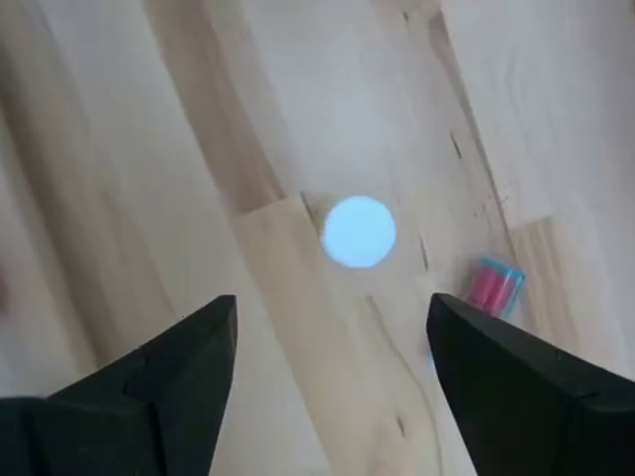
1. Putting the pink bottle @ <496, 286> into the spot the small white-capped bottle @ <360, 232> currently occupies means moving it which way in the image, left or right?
left
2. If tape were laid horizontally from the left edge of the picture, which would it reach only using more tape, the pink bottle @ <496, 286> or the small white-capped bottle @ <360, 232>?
the pink bottle
